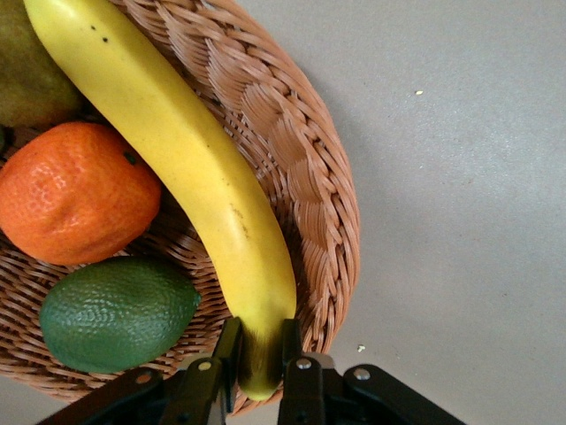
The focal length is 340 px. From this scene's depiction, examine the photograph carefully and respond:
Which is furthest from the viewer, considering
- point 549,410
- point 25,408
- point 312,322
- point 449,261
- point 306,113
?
point 25,408

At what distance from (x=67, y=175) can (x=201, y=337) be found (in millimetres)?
133

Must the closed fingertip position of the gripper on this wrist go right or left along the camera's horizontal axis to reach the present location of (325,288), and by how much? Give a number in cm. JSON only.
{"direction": "right", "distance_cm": 2.9}

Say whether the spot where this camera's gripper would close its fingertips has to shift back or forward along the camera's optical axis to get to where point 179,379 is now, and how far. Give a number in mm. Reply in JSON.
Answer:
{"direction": "back", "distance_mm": 45}

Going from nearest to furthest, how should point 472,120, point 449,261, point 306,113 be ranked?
point 306,113, point 472,120, point 449,261

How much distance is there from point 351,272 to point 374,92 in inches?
4.07

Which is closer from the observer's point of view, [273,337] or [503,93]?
[273,337]

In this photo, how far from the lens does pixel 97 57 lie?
141 millimetres

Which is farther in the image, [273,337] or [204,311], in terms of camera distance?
[204,311]

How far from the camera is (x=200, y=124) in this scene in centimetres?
14.8

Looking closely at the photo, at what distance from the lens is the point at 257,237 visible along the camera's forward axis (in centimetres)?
14.9

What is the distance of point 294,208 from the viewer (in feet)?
0.621

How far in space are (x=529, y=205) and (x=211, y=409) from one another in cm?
20.8

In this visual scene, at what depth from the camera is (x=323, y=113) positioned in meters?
0.136

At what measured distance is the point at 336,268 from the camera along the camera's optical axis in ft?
0.504

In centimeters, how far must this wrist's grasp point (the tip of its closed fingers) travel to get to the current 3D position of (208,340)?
7.8

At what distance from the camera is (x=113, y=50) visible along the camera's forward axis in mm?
141

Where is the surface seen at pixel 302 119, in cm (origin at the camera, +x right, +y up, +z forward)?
(0.7, 3.8, 13.6)

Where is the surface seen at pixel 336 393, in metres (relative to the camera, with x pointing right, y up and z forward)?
(0.016, -0.057, 0.109)

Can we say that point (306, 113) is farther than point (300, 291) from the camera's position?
No

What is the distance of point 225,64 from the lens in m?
0.142

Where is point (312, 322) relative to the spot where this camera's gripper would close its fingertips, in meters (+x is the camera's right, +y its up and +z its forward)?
(0.024, 0.007, 0.002)

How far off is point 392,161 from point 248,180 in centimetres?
9.5

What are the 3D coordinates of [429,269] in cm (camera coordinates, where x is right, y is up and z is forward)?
(9.5, -3.7, 22.4)

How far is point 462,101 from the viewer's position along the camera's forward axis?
0.188 meters

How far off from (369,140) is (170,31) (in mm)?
118

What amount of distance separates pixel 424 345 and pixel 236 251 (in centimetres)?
17.4
